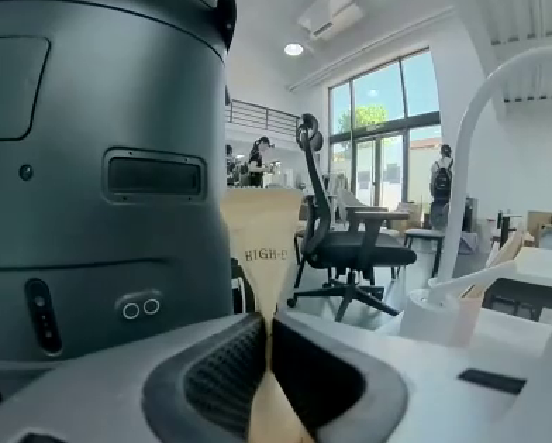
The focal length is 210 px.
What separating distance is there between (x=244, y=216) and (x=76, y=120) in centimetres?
21.6

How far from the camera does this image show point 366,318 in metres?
1.14

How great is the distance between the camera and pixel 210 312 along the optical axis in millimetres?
289

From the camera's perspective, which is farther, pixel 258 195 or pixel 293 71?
pixel 293 71

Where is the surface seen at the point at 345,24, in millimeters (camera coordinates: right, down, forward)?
(1751, -4718, 3869)

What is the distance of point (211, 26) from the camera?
25.1cm

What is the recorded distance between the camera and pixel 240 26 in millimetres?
4117

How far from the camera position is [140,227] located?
0.21 meters

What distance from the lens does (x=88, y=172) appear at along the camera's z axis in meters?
0.17

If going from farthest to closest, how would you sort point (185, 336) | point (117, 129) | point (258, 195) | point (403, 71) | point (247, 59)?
point (247, 59) → point (403, 71) → point (117, 129) → point (258, 195) → point (185, 336)

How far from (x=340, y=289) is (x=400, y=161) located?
14.798 ft

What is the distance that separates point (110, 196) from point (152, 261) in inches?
3.46

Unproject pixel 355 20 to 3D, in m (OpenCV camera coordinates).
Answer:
(1.959, -4.732, 3.712)

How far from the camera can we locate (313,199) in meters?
1.12

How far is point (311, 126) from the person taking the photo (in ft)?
3.47

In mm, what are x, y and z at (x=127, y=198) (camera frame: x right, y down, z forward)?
(-161, -24, 201)

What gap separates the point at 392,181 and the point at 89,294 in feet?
18.15

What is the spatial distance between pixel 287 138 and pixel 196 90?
256.16 inches

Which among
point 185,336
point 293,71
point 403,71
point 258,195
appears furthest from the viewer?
point 293,71

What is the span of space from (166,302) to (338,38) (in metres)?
6.61

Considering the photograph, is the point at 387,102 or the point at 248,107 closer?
the point at 387,102

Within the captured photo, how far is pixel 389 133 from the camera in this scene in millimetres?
4603

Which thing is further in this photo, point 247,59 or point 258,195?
point 247,59
